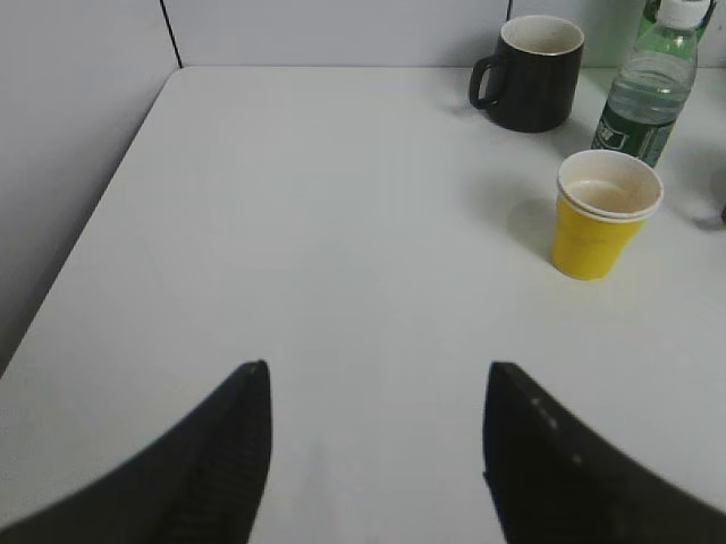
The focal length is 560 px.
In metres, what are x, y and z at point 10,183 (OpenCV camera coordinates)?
(-0.301, -0.060, 0.481)

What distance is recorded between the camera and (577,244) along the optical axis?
0.420 metres

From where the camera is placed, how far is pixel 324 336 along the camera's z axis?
412 millimetres

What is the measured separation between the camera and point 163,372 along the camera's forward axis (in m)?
0.394

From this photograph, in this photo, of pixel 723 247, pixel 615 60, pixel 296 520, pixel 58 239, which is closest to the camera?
pixel 296 520

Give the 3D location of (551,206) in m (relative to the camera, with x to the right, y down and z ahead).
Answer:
(0.170, -0.042, 0.504)

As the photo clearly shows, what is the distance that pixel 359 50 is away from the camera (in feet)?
2.193

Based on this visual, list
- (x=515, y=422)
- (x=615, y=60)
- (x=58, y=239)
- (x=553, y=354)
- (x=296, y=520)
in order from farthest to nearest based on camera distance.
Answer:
(x=615, y=60)
(x=58, y=239)
(x=553, y=354)
(x=296, y=520)
(x=515, y=422)

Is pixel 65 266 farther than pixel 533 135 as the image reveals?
No

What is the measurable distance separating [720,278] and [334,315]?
0.305 metres

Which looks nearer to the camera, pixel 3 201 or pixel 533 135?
pixel 3 201

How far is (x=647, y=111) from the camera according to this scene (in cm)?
45.8

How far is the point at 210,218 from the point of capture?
50.3cm

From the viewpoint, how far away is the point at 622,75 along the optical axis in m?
0.465

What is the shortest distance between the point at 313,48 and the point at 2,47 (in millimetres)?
326

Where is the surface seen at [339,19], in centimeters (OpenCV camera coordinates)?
(-2.7, -26.7, 64.2)

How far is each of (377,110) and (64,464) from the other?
1.454ft

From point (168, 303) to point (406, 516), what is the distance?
9.35 inches

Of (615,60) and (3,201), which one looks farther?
(615,60)

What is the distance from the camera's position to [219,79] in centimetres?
66.9

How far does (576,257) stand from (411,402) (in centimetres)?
17.3

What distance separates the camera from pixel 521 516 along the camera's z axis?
9.5 cm

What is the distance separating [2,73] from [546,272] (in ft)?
1.540
